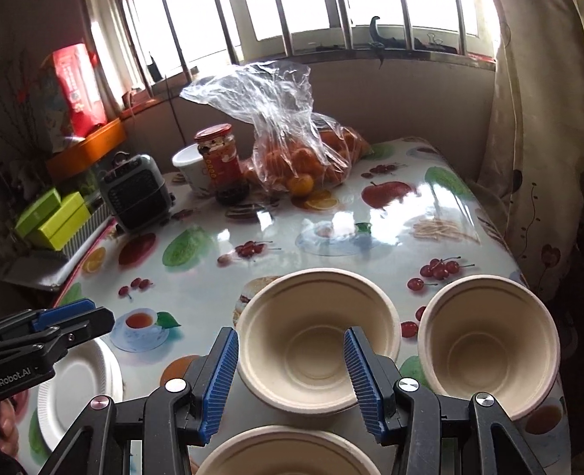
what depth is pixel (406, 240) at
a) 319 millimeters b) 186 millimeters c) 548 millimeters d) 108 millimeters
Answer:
a
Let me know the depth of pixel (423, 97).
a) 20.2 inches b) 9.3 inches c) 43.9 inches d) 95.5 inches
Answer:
a
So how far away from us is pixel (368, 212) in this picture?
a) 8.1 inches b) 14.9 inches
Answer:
b
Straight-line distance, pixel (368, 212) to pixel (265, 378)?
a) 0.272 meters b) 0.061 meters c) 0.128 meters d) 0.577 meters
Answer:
a
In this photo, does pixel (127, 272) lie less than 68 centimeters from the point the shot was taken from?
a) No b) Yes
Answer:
b
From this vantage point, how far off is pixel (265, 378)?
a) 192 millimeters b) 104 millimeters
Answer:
a
